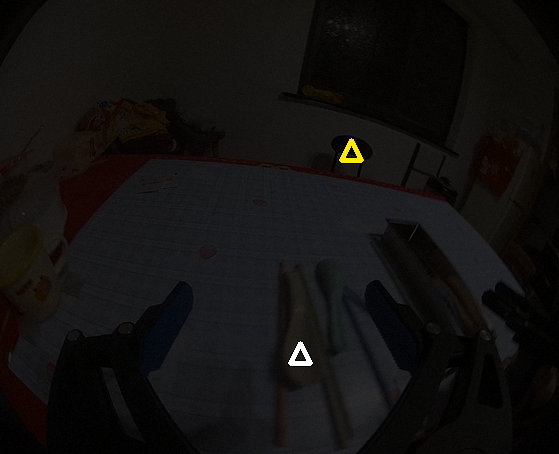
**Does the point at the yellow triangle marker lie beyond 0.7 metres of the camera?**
yes

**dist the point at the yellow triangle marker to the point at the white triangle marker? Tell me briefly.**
Looks like 1.150 metres.

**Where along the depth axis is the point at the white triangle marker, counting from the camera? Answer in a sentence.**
It's about 0.179 metres away.

